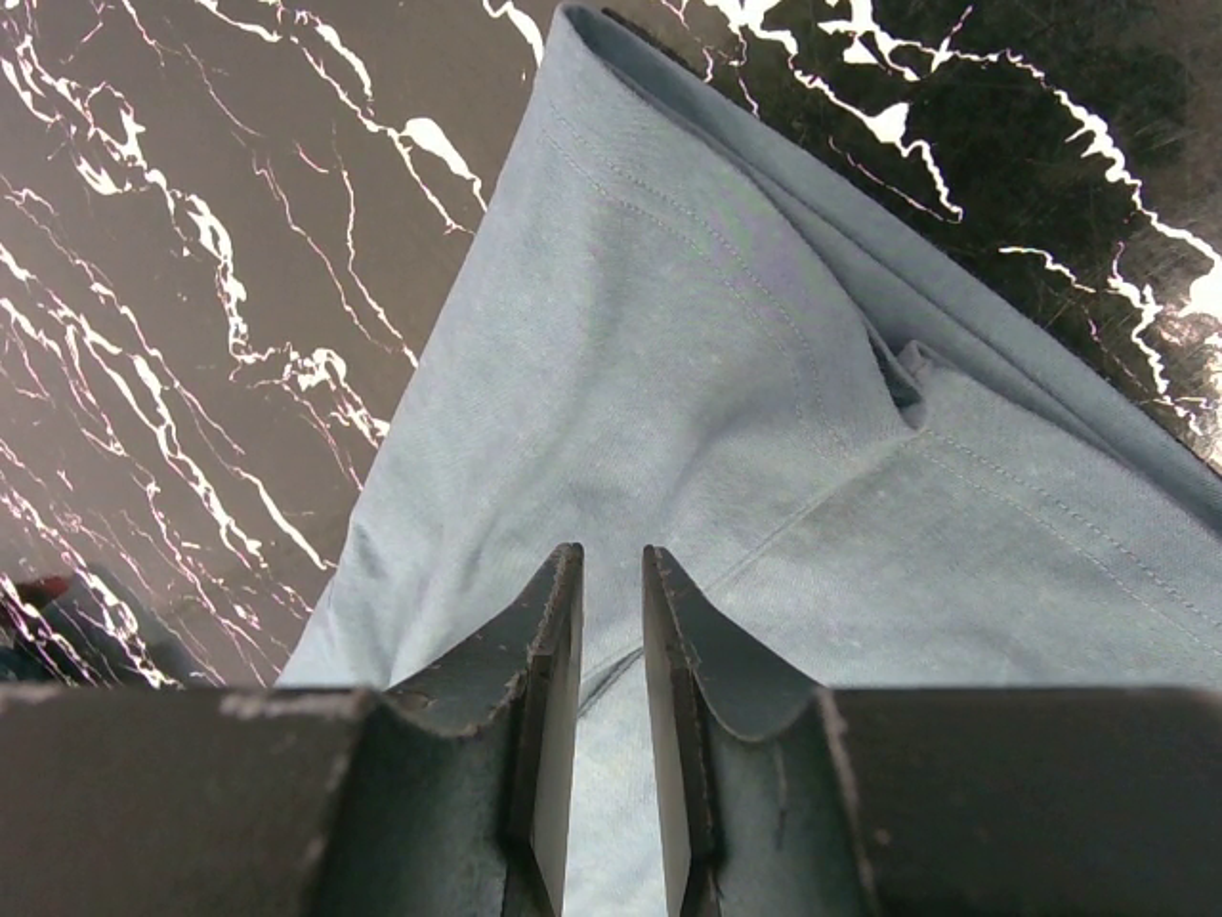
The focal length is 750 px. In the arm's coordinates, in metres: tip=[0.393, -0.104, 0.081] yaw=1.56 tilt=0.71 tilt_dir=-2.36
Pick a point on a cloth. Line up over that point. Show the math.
Cloth: at (697, 352)
Spot straight below the gripper: (731, 464)
Error right in the picture ≈ -0.010 m
Error up in the picture ≈ 0.029 m
Picture right, in the arm's axes = (cos(yaw), sin(yaw)) = (cos(1.56), sin(1.56)) = (0.011, 1.000)
Picture up, in the arm's axes = (-sin(yaw), cos(yaw)) = (-1.000, 0.011)
Move = error right * picture right + error up * picture up = -0.010 * (0.011, 1.000) + 0.029 * (-1.000, 0.011) = (-0.029, -0.010) m
Target = tip + move = (0.393, -0.104) + (-0.029, -0.010) = (0.364, -0.114) m
Distance to move = sqrt((-0.029)^2 + (-0.010)^2) = 0.031 m
Lined up to begin with (within 0.02 m)? 0.031 >= 0.02, so no
